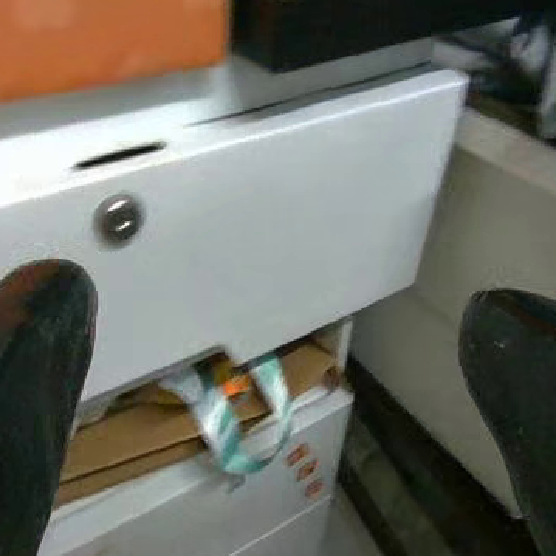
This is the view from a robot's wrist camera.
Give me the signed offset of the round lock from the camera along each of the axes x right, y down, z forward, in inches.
(-1.9, -0.9, 10.4)
